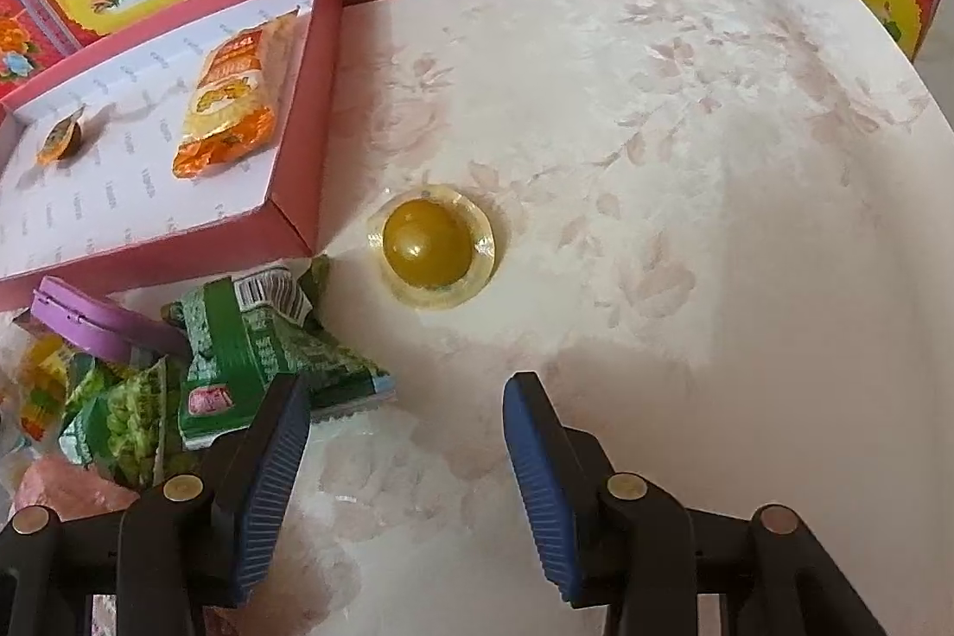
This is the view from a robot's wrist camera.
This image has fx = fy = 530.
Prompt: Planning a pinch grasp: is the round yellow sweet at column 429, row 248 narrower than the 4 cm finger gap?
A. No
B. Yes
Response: B. Yes

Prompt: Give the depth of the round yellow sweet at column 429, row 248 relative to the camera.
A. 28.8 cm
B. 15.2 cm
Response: B. 15.2 cm

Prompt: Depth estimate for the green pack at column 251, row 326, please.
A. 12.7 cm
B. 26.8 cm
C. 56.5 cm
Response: A. 12.7 cm

